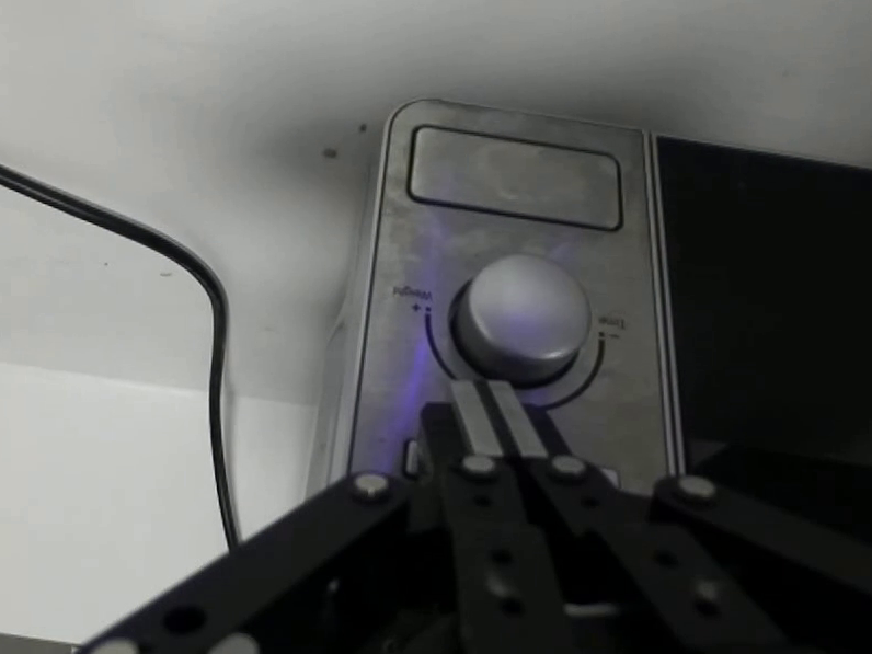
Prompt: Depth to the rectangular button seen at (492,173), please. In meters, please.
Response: 0.209 meters

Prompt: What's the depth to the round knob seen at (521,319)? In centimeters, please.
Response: 17.8 centimeters

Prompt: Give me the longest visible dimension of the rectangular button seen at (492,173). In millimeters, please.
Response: 59 millimeters

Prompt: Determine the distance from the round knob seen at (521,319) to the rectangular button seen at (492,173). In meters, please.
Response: 0.052 meters

